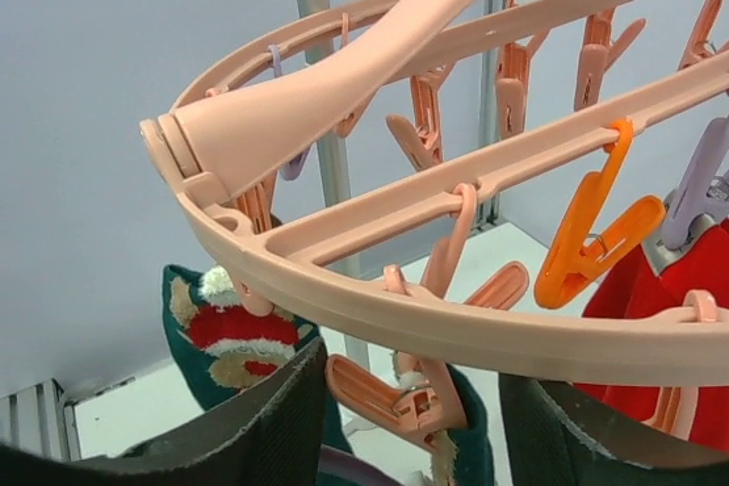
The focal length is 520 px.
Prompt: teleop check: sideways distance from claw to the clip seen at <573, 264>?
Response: Right by 5.8 cm

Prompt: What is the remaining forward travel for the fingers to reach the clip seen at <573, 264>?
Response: 4.2 cm

